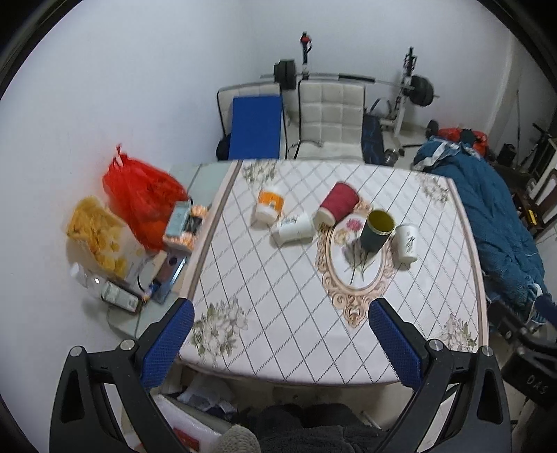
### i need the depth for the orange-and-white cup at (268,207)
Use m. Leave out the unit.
0.552

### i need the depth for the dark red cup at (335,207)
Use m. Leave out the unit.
0.536

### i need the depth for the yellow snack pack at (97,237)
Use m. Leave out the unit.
0.396

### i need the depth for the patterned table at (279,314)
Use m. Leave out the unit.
0.465

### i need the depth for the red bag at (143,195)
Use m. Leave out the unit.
0.515

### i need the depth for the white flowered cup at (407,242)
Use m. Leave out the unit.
0.463

